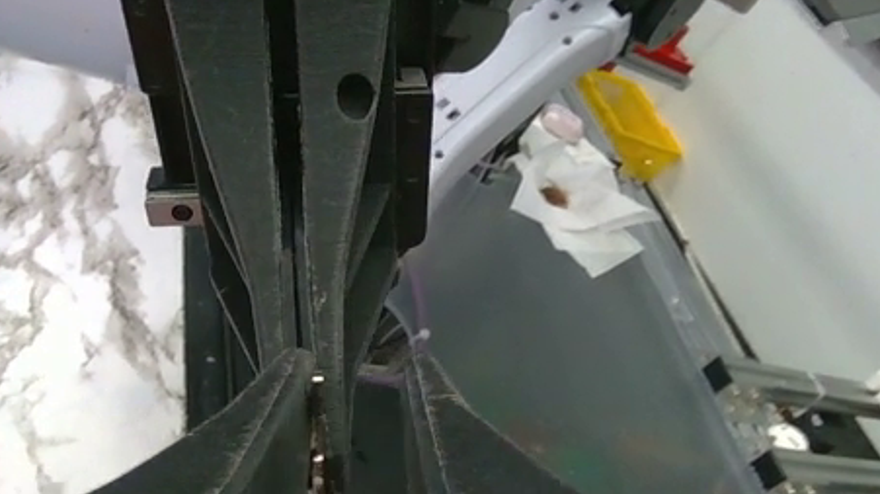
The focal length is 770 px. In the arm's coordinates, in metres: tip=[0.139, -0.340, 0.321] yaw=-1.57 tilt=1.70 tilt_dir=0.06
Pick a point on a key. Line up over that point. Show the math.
Key: pixel (322, 452)
Going straight down, the gripper lands at: (340, 388)
Gap right in the picture ≈ 0.000 m
Gap up in the picture ≈ -0.009 m
Picture right, in the arm's axes = (cos(yaw), sin(yaw)) = (cos(-1.57), sin(-1.57)) = (0.001, -1.000)
Picture up, in the arm's axes = (-sin(yaw), cos(yaw)) = (1.000, 0.001)
Move = gap right · picture right + gap up · picture up = 0.000 · (0.001, -1.000) + (-0.009) · (1.000, 0.001) = (-0.009, 0.000) m
Goal = tip + move = (0.139, -0.340) + (-0.009, 0.000) = (0.130, -0.340) m
Length of the move = √((-0.009)² + 0.000²) = 0.009 m
Lined up to begin with (within 0.02 m)? 0.009 < 0.02, so yes
